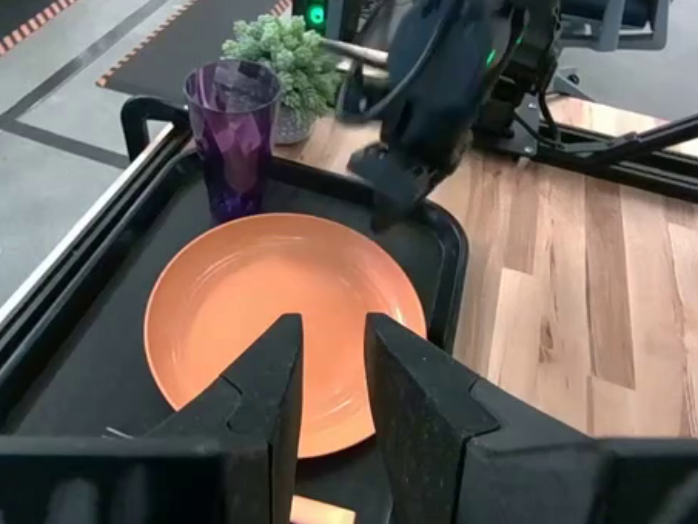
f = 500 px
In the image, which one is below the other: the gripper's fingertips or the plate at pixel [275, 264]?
The gripper's fingertips
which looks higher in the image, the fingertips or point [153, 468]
The fingertips
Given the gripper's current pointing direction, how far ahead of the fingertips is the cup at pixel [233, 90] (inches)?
17.1 inches
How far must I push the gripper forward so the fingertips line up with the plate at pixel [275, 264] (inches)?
15.4 inches
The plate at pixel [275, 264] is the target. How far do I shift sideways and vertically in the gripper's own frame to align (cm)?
Left 3.1 centimetres, down 13.6 centimetres
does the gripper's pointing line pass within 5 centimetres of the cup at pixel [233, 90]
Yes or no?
No
